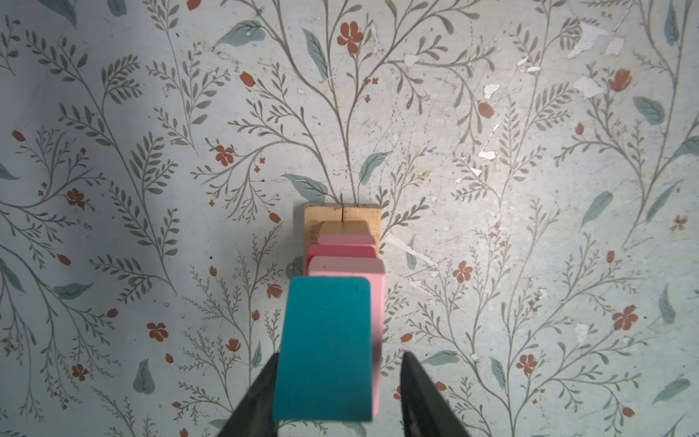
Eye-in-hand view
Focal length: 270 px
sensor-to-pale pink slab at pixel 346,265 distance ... 10.4cm
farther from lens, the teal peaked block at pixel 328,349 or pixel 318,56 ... pixel 318,56
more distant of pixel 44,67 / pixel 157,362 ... pixel 157,362
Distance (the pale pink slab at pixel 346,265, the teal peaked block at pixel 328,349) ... 3.0cm
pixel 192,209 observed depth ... 18.5cm
